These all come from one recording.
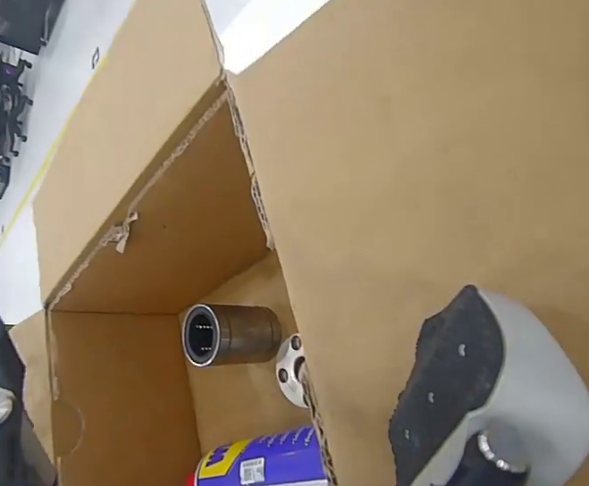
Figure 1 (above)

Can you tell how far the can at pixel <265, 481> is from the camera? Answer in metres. 0.291 meters.
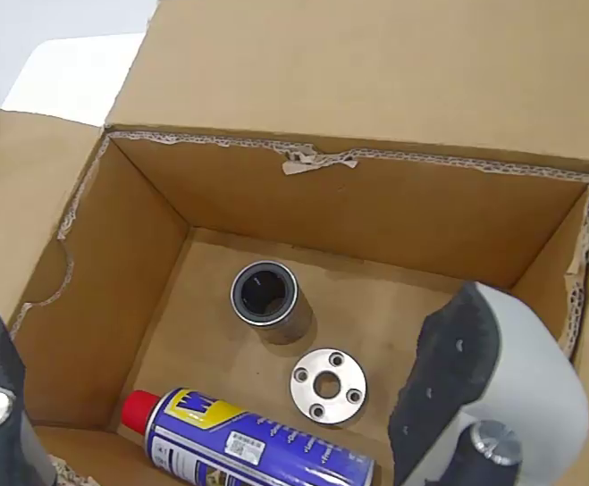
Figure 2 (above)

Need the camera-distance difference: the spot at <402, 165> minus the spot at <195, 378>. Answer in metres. -0.119 meters.
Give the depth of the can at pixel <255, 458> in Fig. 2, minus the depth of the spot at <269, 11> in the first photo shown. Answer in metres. -0.201 meters.
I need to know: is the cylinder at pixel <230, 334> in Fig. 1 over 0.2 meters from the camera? Yep.
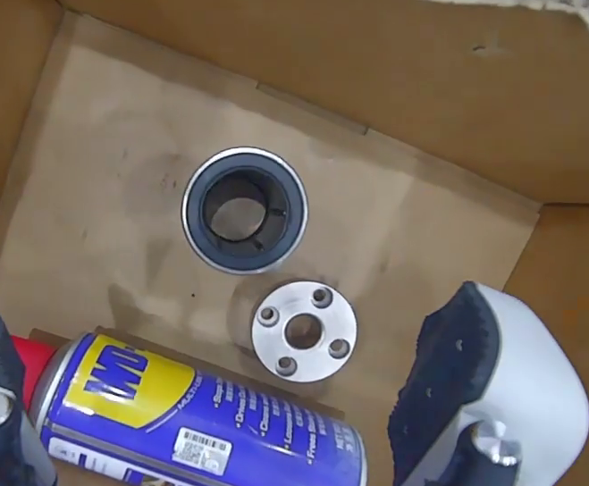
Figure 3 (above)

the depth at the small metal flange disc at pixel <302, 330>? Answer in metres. 0.239 meters.
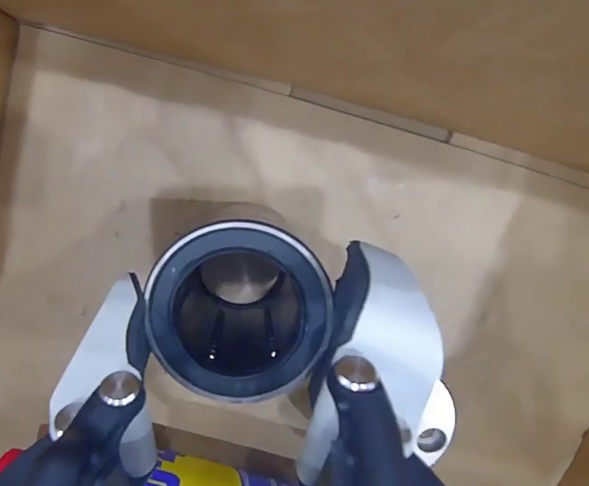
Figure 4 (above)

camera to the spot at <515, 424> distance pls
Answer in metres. 0.201 meters.
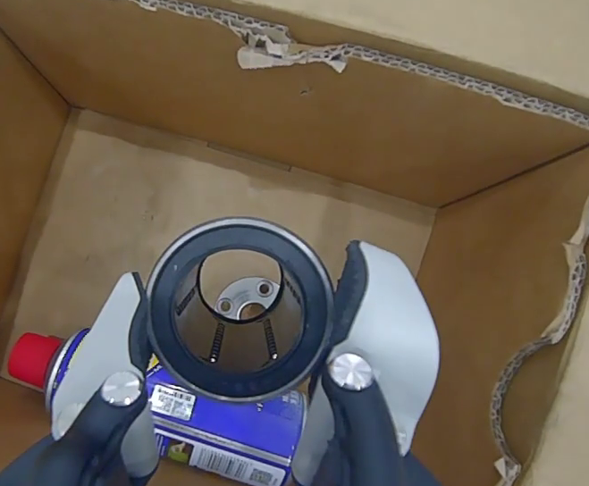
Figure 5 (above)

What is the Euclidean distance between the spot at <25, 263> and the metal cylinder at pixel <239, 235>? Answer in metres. 0.264 meters.
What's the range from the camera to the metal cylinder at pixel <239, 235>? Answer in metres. 0.112 meters.
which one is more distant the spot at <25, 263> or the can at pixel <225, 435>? The spot at <25, 263>.
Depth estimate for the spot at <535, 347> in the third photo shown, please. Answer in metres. 0.084 meters.
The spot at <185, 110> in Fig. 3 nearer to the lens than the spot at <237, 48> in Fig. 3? Nope.
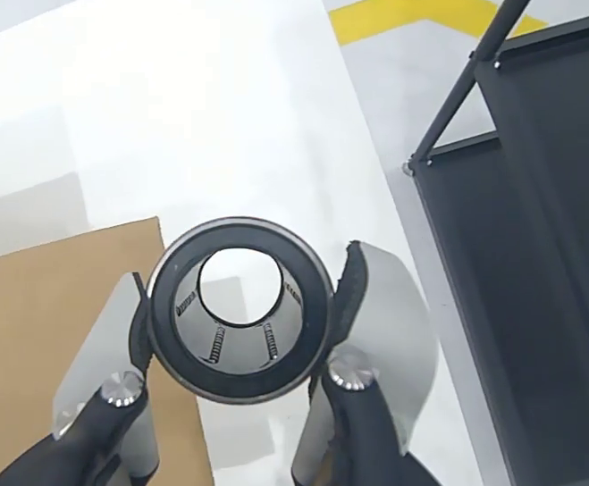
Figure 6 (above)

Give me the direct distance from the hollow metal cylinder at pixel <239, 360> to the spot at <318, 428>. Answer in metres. 0.042 meters.
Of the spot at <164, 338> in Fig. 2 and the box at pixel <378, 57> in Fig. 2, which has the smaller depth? The box at pixel <378, 57> in Fig. 2.
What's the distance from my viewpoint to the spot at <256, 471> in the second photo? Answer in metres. 0.266 meters.
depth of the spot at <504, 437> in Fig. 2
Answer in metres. 0.072 meters.
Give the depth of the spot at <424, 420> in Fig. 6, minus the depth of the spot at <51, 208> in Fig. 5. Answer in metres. 0.047 meters.
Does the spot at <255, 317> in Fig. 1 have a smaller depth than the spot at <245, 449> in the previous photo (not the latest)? Nope.
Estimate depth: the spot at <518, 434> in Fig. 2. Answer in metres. 0.074 meters.
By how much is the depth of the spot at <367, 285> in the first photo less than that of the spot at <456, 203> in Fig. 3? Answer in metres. 0.081 meters.
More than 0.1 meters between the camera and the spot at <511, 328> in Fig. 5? Yep.
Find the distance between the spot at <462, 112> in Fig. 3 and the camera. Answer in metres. 0.184 meters.
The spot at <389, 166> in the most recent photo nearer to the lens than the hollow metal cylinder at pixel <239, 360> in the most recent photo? Nope.
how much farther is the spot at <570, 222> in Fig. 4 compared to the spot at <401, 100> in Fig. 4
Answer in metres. 0.036 meters.
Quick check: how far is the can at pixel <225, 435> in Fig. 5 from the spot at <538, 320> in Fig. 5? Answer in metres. 0.170 meters.
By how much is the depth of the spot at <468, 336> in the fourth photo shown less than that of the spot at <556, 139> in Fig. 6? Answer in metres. 0.418 meters.
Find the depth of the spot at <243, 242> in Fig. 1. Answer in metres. 0.369 meters.
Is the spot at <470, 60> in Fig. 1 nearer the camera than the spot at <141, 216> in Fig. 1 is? Yep.
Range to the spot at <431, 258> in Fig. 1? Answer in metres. 0.164 meters.
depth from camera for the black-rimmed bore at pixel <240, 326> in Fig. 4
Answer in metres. 0.141 meters.
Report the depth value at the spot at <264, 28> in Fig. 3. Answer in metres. 0.170 meters.
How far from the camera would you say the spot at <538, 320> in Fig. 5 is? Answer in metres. 0.190 meters.
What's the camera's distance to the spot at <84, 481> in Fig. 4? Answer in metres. 0.065 meters.
